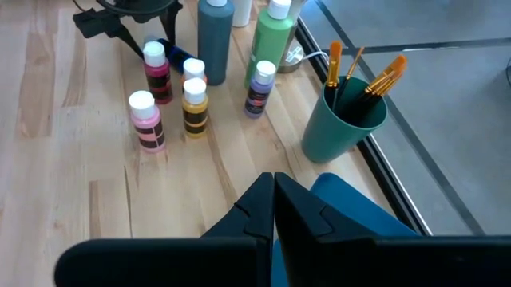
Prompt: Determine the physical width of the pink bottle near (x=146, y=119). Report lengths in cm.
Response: 3 cm

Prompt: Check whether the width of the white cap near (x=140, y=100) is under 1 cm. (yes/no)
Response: No

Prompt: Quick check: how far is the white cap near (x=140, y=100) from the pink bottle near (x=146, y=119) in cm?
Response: 2 cm

